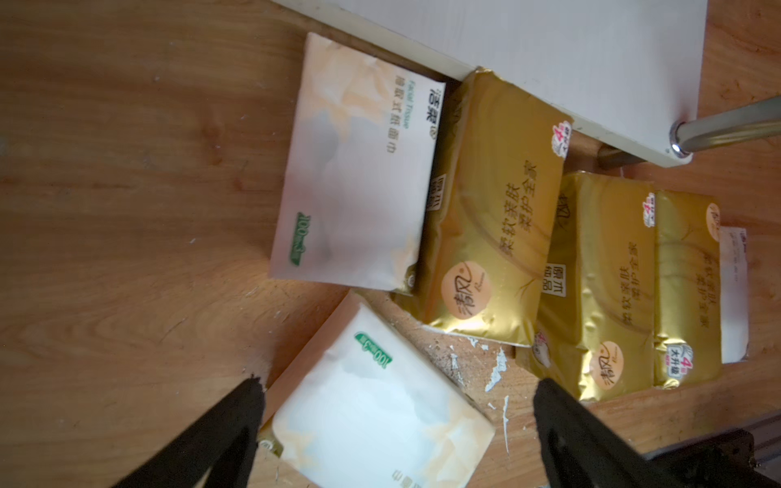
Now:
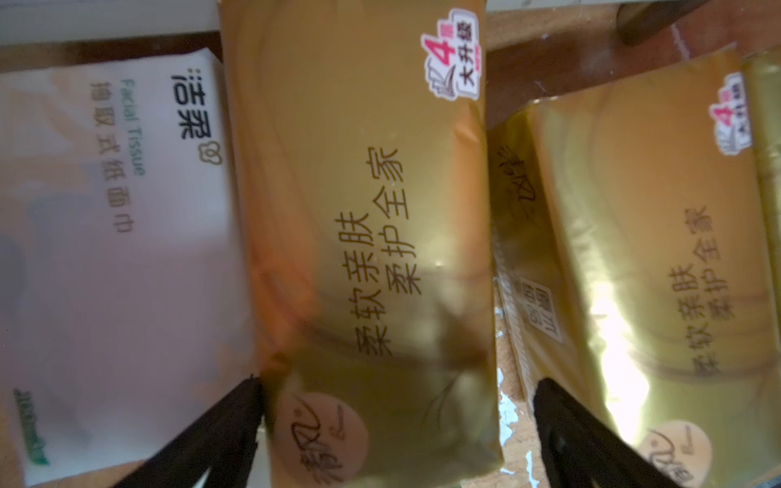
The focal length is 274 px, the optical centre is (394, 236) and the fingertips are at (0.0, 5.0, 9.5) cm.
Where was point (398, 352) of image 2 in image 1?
[514, 256]
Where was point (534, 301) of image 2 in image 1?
[550, 275]
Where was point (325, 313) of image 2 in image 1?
[490, 224]
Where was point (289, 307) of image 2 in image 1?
[473, 216]
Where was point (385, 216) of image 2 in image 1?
[525, 192]
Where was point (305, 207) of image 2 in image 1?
[494, 174]
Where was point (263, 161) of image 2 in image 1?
[480, 146]
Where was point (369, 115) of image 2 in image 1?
[528, 147]
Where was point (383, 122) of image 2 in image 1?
[533, 152]
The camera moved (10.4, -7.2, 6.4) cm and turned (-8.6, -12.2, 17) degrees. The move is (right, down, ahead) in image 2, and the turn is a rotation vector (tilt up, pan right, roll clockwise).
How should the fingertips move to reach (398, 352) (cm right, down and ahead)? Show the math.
Same point in image 1: (514, 256)
Lens distortion: small
Without the rotation = (514, 256) rotated by (8.6, 12.2, -17) degrees = (587, 165)
Parallax in x = 587 - 398 = 189 px
Pixels from centre = 587 - 394 = 193 px
Depth = (focal length · move right - pixels from centre · move ahead) / parallax = (274 · 10.4 - 193 · 6.4) / 189 = (2849.6 - 1235.2) / 189 = 1614.4 / 189 = 8.5 cm
Right of the camera ≈ 0.1 cm
Down from the camera ≈ 3.4 cm
From the fingertips = (right, down, depth) - fingertips = (0.1, 3.4, 8.5) - (0.0, 5.0, 9.5) = (0.1, -1.6, -1.0) cm
Is that point where the fingertips would close? no
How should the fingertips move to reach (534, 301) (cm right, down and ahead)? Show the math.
Same point in image 1: (550, 275)
Lens distortion: small
Without the rotation = (550, 275) rotated by (8.6, 12.2, -17) degrees = (639, 172)
Parallax in y = 172 - 301 = -129 px
Pixels from centre = 172 - 236 = -64 px
Depth = (focal length · move down - pixels from centre · move ahead) / parallax = (274 · (-7.2) - (-64) · 6.4) / (-129) = (-1972.8 - (-409.6)) / (-129) = -1563.2 / (-129) = 12.1 cm
Right of the camera ≈ 6.2 cm
Down from the camera ≈ 2.7 cm
From the fingertips = (right, down, depth) - fingertips = (6.2, 2.7, 12.1) - (0.0, 5.0, 9.5) = (6.2, -2.3, 2.6) cm
Is that point where the fingertips would close? no
